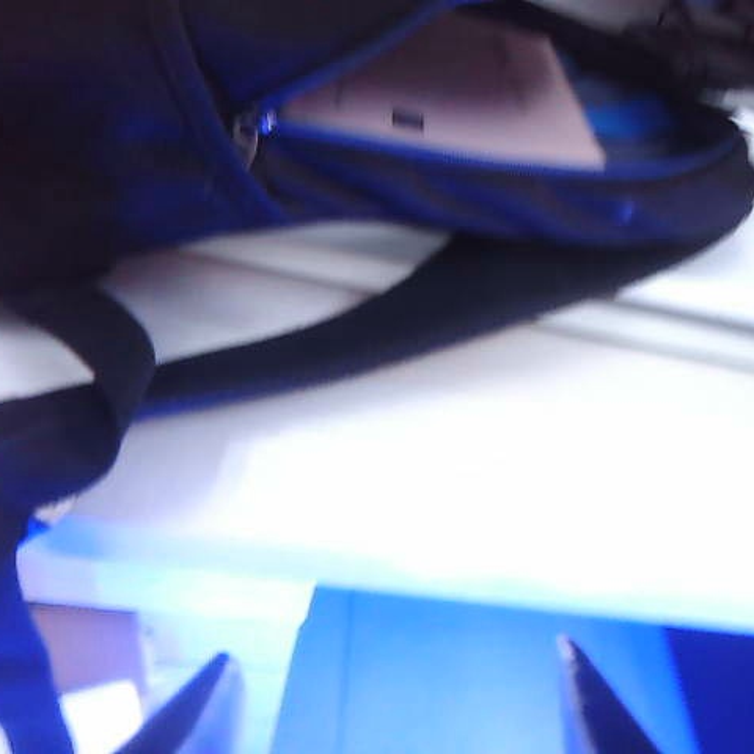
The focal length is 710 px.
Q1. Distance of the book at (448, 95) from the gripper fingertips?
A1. Approx. 330 mm.

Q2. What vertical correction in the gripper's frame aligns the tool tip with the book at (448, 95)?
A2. Up 29 mm.

